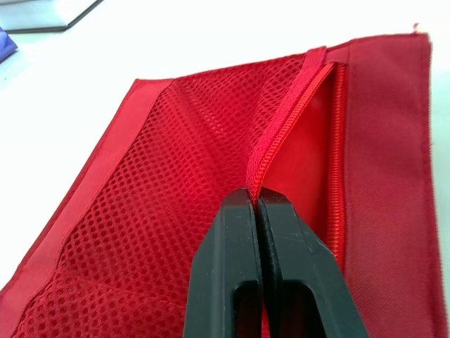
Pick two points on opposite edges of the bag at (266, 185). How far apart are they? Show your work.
Actual size ≈ 17.3 cm
Edge pixels: (72, 186), (431, 185)
Apparent size = √((431 − 72)² + (186 − 185)²) = 359 px
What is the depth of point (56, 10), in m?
0.32
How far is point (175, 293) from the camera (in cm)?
10.4
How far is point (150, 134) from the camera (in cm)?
15.8
